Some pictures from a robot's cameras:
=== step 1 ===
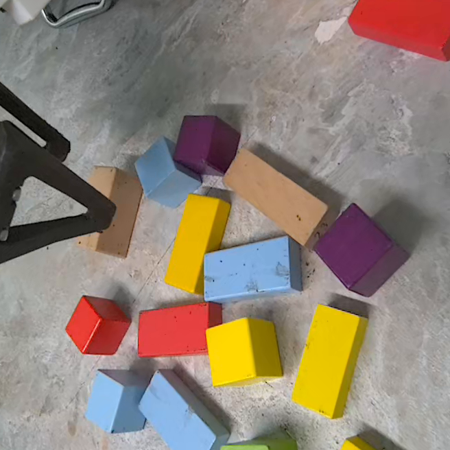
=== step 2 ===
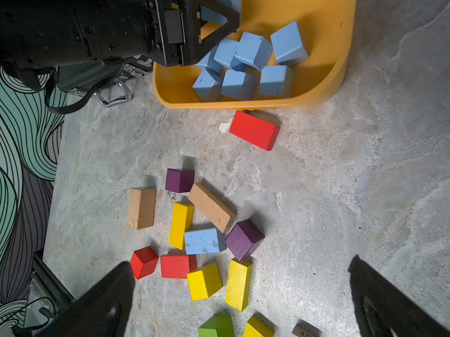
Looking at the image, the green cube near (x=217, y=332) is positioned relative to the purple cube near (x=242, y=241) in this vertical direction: down.
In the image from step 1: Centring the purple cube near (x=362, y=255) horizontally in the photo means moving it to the left.
